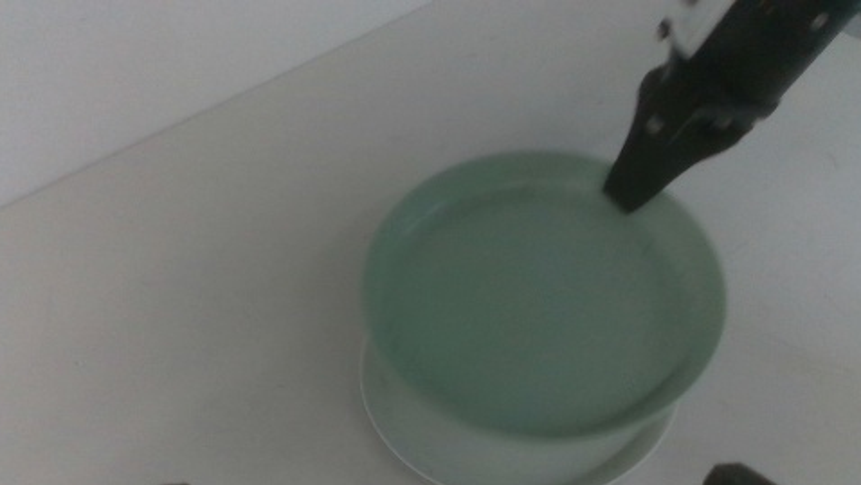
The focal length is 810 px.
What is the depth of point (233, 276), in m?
0.582
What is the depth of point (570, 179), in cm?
46.7
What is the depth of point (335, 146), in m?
0.685
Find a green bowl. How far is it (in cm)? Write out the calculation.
Position in the image: (546, 296)
Endpoints: (368, 328), (721, 328)
Apparent size = 721 − 368 = 353 px
True size ≈ 17.7 cm
Distance = focal length × true size ÷ apparent size = 810 × 17.7 ÷ 353 = 40.6 cm
